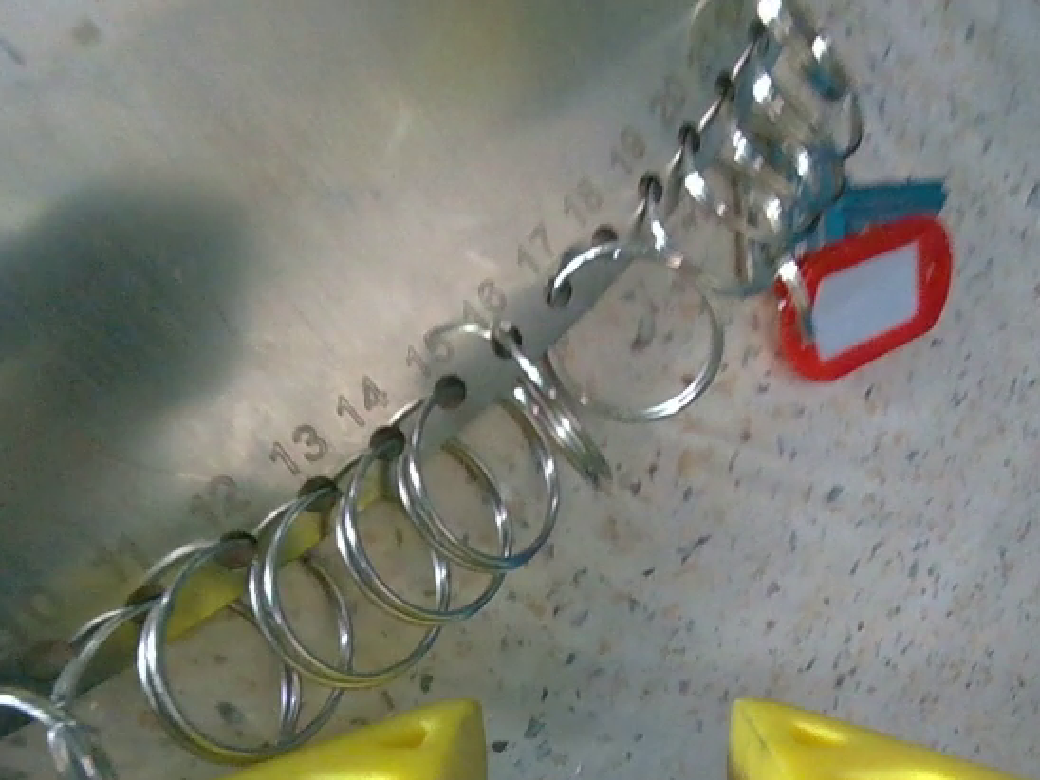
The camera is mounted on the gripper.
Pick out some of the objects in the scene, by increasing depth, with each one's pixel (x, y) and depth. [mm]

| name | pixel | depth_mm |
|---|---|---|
| silver metal ring | [152, 644] | 76 |
| silver metal ring | [266, 596] | 82 |
| silver metal ring | [408, 477] | 87 |
| silver metal ring | [547, 397] | 99 |
| silver metal ring | [760, 264] | 115 |
| silver metal ring | [792, 276] | 117 |
| red key tag | [853, 302] | 125 |

